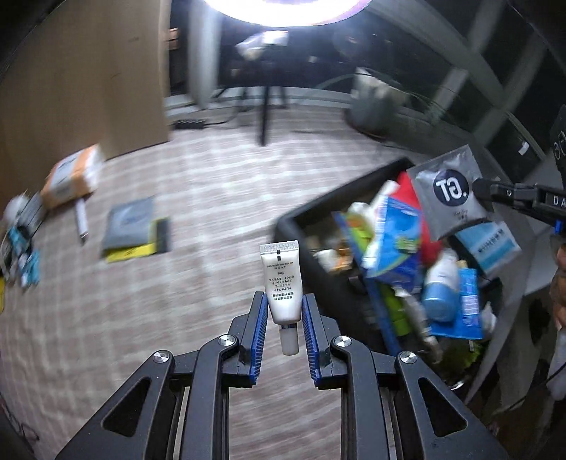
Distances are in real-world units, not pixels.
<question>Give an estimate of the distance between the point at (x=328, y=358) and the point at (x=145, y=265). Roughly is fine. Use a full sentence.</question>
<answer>The distance of the point at (x=328, y=358) from the point at (x=145, y=265) is about 10 in.</answer>
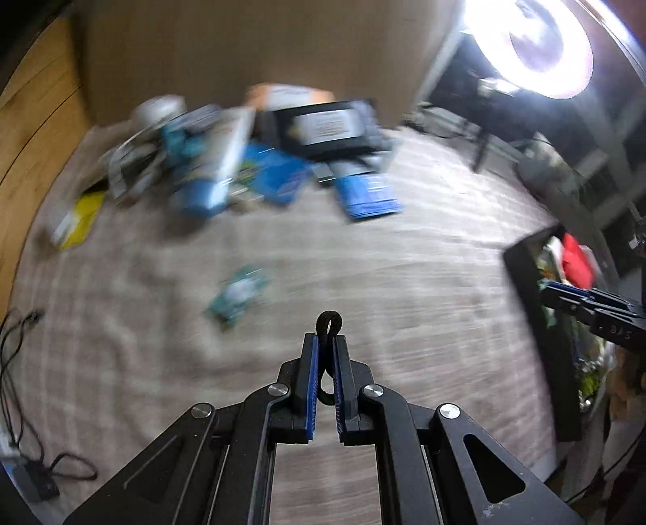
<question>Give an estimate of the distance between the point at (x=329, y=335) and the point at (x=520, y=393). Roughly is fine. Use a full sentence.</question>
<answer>The distance of the point at (x=329, y=335) from the point at (x=520, y=393) is about 13 in.</answer>
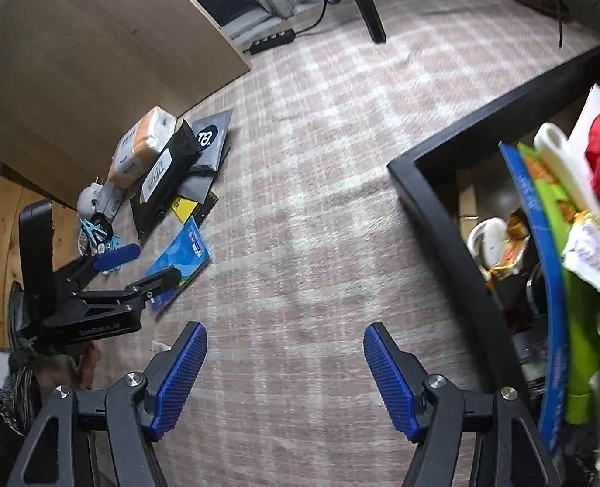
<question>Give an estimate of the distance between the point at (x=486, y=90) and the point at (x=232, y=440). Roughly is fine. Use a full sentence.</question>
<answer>The distance of the point at (x=486, y=90) from the point at (x=232, y=440) is about 16 in.</answer>
